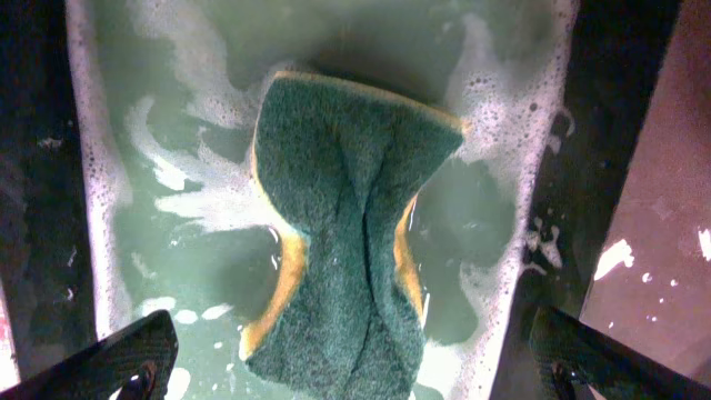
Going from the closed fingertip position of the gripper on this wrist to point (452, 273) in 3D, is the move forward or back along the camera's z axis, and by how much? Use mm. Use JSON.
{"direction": "forward", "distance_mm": 59}

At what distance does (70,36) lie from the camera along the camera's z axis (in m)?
0.123

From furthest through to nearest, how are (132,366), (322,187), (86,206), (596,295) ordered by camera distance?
(596,295)
(86,206)
(322,187)
(132,366)

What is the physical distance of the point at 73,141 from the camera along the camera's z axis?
132mm

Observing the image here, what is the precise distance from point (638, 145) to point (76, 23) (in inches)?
8.52

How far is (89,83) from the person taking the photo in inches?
5.05

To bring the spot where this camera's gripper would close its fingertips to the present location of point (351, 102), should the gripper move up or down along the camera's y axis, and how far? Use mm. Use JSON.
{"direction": "up", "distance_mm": 63}

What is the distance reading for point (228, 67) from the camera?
12.7cm

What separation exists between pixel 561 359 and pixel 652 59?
0.406 feet

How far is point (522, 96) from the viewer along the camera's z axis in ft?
0.442

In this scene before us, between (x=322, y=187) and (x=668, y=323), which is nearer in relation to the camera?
(x=322, y=187)

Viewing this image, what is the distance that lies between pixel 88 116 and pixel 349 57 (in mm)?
98

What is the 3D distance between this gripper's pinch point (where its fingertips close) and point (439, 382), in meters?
0.096

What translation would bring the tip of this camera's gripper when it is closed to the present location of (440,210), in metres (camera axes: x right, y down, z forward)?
(0.035, -0.030, 0.052)

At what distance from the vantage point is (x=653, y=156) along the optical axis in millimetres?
148

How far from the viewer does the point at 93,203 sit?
0.459 ft

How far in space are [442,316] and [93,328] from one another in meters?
0.150

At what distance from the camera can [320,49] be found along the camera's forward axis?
0.415 feet

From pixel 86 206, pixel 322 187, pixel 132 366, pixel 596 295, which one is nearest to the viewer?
pixel 132 366

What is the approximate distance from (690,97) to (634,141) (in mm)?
27

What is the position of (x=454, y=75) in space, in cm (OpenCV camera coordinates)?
(3.6, -4.6, 13.1)

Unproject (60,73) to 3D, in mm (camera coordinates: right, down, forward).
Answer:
(-104, -45, 125)

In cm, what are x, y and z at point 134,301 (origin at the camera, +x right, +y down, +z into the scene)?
(-9.5, 4.3, 15.2)

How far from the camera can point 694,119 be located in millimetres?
145

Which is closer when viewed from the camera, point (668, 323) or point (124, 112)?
point (124, 112)
